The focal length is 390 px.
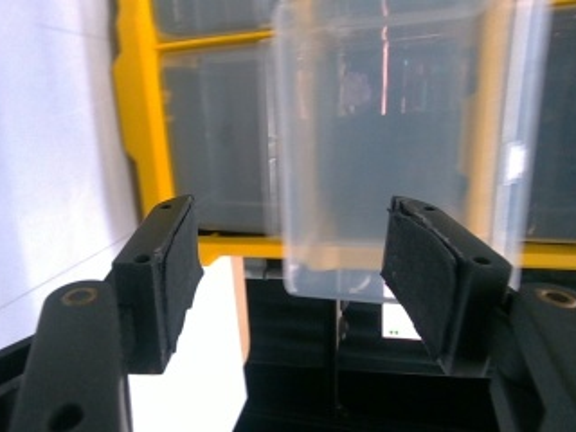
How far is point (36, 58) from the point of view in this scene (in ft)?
0.58

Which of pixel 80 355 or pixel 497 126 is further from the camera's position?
pixel 497 126

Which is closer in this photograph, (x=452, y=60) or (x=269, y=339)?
(x=452, y=60)

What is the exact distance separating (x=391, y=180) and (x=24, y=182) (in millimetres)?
186

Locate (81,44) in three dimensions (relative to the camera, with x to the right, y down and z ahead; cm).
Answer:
(-11.2, -9.4, 20.5)

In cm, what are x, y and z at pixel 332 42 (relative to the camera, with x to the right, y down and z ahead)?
(2.3, -9.1, 20.6)

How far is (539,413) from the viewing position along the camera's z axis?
0.07 metres

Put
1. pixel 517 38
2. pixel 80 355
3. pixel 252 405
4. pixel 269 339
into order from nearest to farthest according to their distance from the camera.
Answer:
1. pixel 80 355
2. pixel 517 38
3. pixel 252 405
4. pixel 269 339

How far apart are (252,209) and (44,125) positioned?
0.12m

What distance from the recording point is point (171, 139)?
0.25 metres

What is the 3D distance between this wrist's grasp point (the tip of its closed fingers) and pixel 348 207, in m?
0.12

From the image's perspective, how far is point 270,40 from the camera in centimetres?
21.0

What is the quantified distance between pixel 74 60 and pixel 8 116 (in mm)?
55

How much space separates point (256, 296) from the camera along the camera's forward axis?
188.2 centimetres

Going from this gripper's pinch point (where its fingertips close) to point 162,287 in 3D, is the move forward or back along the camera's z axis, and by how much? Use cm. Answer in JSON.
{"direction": "back", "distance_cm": 3.7}

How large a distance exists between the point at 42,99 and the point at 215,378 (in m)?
0.32

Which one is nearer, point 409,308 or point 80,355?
point 80,355

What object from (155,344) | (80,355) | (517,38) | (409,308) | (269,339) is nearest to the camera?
(80,355)

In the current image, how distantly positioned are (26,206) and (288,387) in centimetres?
126.2

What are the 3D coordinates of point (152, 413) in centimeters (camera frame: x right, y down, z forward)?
(-10.0, 14.6, 28.1)

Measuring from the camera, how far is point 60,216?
19.3cm

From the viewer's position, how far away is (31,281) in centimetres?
17.5

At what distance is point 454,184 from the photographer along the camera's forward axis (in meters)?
0.21

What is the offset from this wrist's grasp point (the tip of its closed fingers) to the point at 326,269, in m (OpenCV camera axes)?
(0.022, 0.025, 0.122)

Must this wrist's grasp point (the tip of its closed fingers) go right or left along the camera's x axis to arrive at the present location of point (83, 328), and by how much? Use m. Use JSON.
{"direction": "left", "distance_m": 0.032}

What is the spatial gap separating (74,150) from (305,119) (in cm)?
12.6

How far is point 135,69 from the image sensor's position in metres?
0.22
